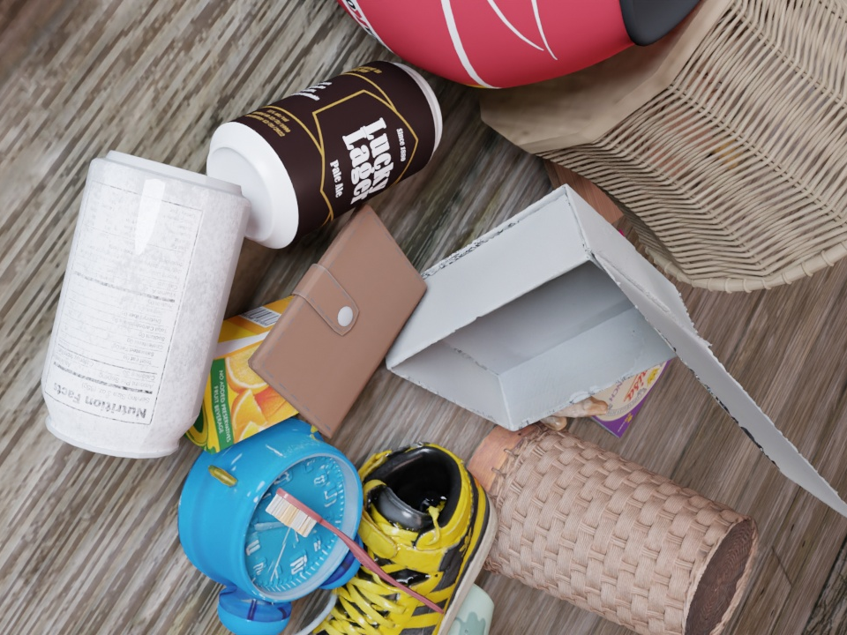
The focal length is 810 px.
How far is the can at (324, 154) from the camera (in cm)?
45.8
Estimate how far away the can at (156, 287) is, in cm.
39.9
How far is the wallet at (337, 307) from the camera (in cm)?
48.8
